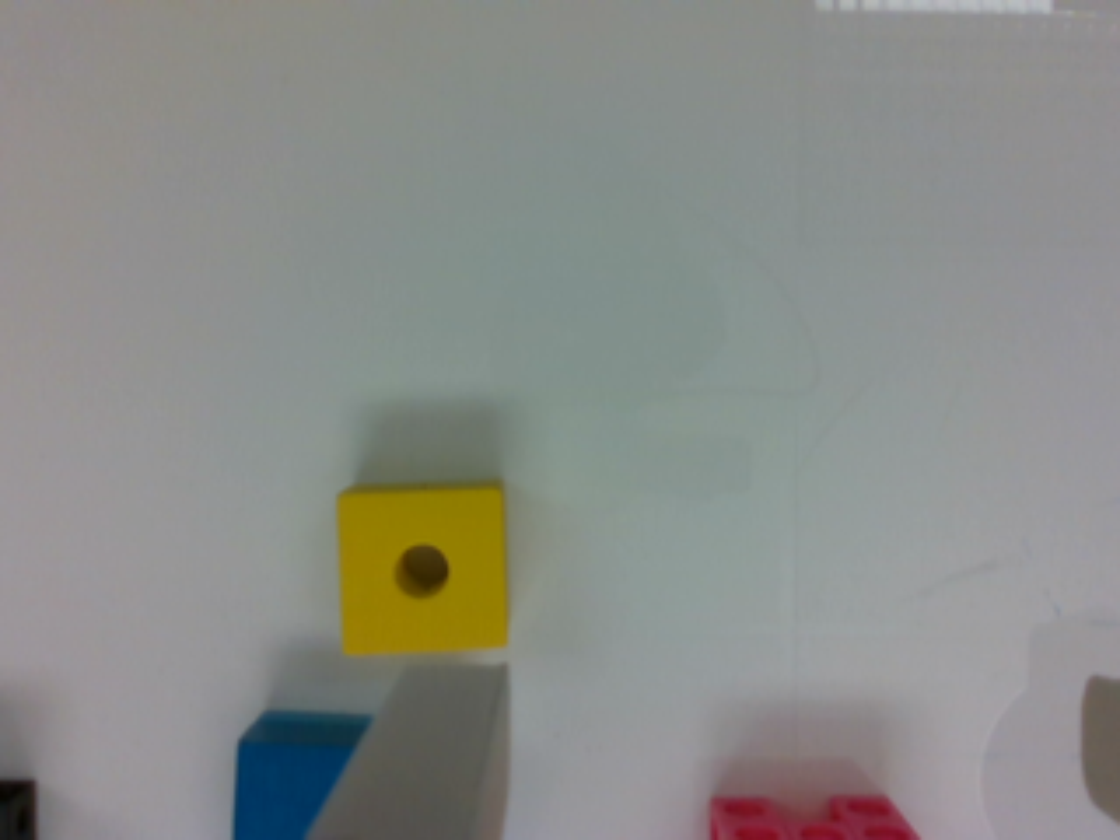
Prompt: Find the true width of the yellow block. Tell me briefly.
Response: Something like 0.049 metres.

